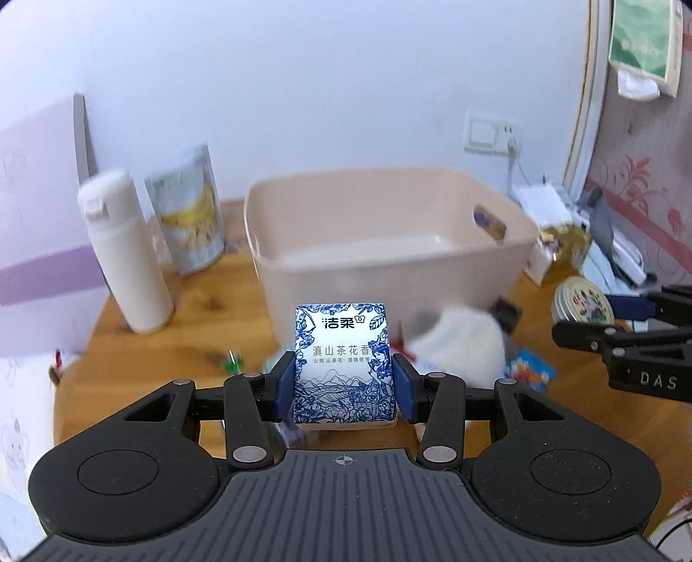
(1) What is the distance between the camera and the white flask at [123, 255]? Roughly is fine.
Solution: Roughly 26 centimetres
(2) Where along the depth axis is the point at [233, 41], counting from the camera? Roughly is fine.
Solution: Roughly 42 centimetres
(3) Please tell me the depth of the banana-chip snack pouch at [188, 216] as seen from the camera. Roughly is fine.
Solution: Roughly 39 centimetres
